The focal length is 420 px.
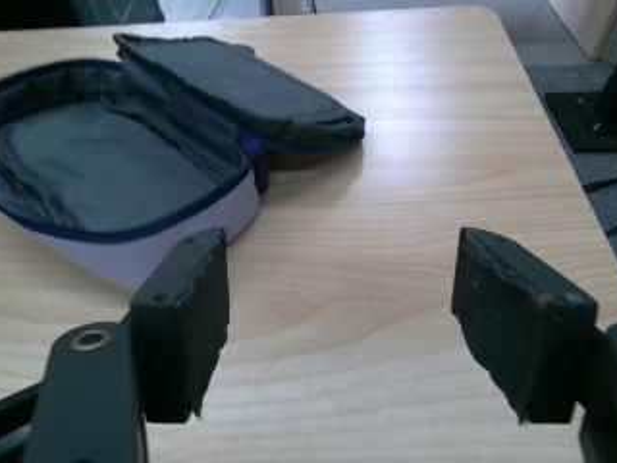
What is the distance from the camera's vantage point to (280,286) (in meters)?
0.217

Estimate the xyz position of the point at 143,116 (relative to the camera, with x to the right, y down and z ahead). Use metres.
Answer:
(-0.123, -0.086, 0.312)

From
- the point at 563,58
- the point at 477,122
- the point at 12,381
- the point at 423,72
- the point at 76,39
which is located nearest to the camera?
the point at 12,381

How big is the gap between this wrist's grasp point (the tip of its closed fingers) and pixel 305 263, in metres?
0.114

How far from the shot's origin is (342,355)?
19.0cm

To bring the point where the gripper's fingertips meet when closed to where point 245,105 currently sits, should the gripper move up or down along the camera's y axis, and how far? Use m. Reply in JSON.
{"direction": "up", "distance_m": 0.080}

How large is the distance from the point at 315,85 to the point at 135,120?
0.143m

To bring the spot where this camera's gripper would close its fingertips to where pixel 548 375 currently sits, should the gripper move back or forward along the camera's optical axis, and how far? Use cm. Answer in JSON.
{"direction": "back", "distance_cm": 4.5}

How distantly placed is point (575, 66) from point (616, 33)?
15.8 centimetres

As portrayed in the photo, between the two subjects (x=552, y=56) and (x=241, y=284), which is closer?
(x=241, y=284)

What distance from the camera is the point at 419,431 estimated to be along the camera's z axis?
0.547ft

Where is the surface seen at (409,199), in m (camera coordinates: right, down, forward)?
(0.060, -0.019, 0.250)

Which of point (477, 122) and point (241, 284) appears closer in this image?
point (241, 284)

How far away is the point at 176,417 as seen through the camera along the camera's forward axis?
2.73 inches

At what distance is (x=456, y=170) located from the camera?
262mm

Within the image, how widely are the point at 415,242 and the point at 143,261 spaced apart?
0.143 m

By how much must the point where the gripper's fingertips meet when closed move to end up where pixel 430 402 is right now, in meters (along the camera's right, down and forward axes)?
(0.042, 0.064, 0.061)

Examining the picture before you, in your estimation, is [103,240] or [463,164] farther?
[463,164]

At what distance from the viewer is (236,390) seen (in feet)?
0.603

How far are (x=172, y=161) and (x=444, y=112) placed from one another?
0.195 metres

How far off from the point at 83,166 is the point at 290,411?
0.702 ft

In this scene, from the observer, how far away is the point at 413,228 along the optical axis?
235mm

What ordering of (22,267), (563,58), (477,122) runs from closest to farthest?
(22,267) → (477,122) → (563,58)

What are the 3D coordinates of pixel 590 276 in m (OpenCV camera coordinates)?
(0.139, 0.022, 0.206)

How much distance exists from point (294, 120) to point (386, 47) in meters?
0.179

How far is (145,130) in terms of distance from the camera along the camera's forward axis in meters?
0.309

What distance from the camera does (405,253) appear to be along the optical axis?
224 millimetres
